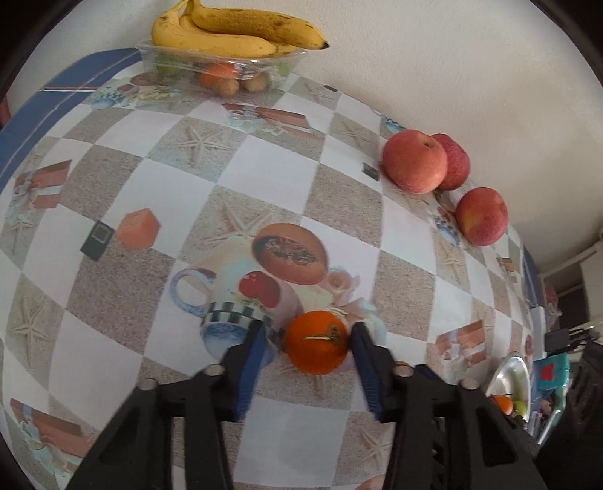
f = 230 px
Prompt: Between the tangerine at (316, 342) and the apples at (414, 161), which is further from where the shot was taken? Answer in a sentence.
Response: Looking at the apples at (414, 161) and the tangerine at (316, 342), the one further back is the apples.

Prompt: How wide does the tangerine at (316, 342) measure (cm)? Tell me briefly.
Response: The tangerine at (316, 342) is roughly 3.4cm across.

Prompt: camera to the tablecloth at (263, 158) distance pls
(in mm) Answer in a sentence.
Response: Along the camera's viewing axis, the tablecloth at (263, 158) is 169mm out.

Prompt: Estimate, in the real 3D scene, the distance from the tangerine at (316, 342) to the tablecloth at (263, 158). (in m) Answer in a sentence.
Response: A straight line from the tangerine at (316, 342) to the tablecloth at (263, 158) would be 0.142m long.

